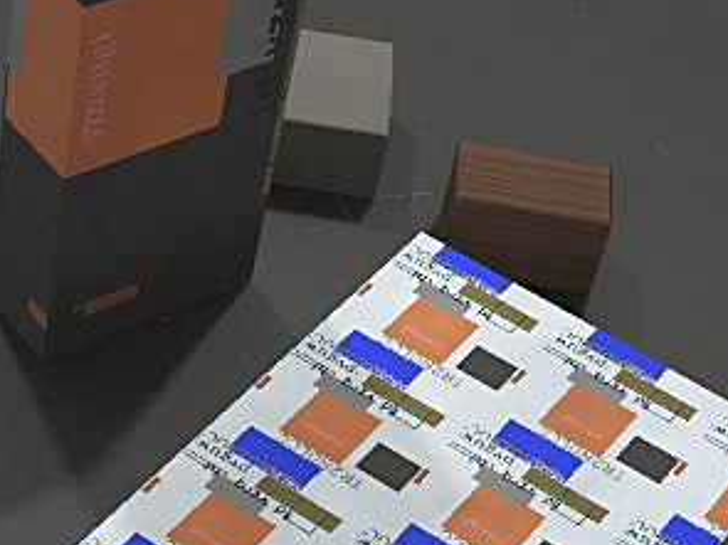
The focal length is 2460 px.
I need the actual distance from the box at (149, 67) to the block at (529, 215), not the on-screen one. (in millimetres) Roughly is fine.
Close to 170 millimetres.
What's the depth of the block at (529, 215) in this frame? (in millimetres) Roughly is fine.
About 864 millimetres.
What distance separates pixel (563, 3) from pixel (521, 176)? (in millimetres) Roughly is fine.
Best guess: 165 millimetres.
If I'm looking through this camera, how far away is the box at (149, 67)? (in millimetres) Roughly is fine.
Its depth is about 754 millimetres.
